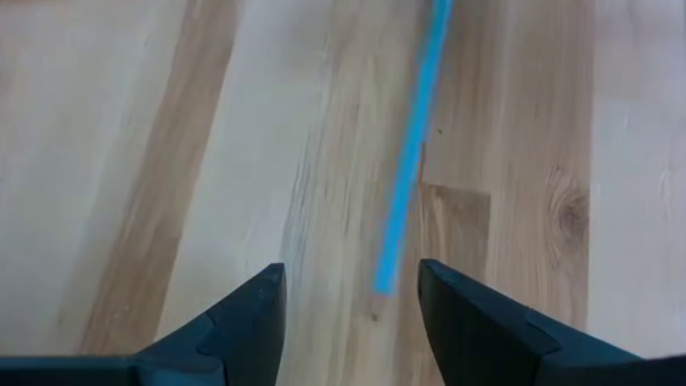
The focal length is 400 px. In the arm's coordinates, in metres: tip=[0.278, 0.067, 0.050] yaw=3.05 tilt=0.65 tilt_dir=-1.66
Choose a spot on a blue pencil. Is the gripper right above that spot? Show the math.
Blue pencil: pixel (387, 273)
Where the gripper would land: (340, 297)
Gap right in the picture: about 0.020 m
Gap up in the picture: about 0.010 m
Picture right, in the arm's axes = (cos(yaw), sin(yaw)) = (cos(3.05), sin(3.05)) = (-0.996, 0.091)
Picture up, in the arm's axes = (-sin(yaw), cos(yaw)) = (-0.091, -0.996)
Move = gap right * picture right + gap up * picture up = 0.020 * (-0.996, 0.091) + 0.010 * (-0.091, -0.996) = (-0.021, -0.008) m
Target = tip + move = (0.278, 0.067) + (-0.021, -0.008) = (0.257, 0.059) m
Distance to move = sqrt((-0.021)^2 + (-0.008)^2) = 0.022 m
Lined up (within 0.02 m)? 0.022 >= 0.02, so no
